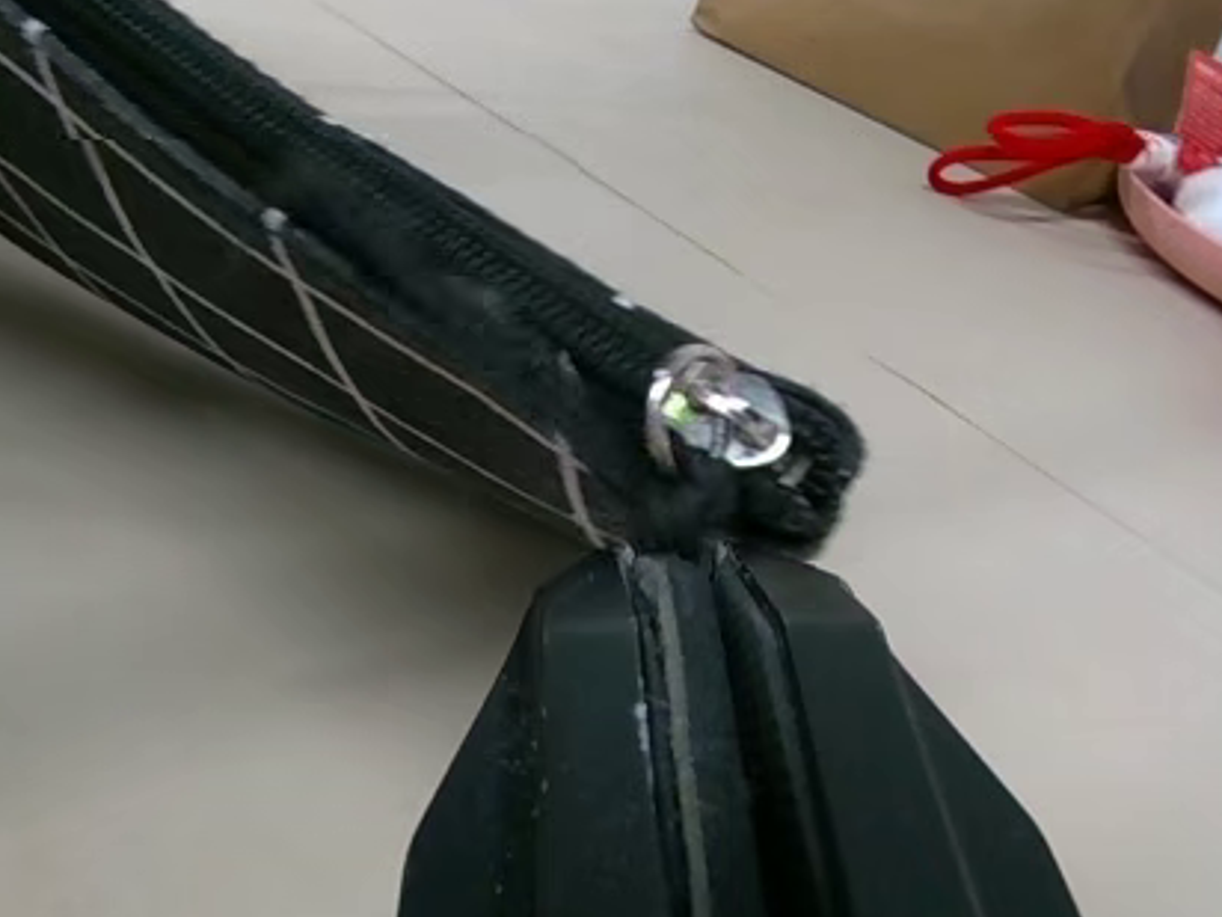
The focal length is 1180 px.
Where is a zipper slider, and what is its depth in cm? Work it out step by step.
Location: (707, 405)
Edge pixels: (647, 410), (783, 405)
Size in pixels = √((783 − 647)² + (410 − 405)²) = 136 px
True size ≈ 1.2 cm
Depth = focal length × true size ÷ size in pixels = 1180 × 1.2 ÷ 136 = 10.4 cm
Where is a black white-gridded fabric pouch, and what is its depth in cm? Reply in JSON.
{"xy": [48, 96], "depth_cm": 15.6}
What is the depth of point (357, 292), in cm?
13.7
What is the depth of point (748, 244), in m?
0.389
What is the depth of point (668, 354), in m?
0.113
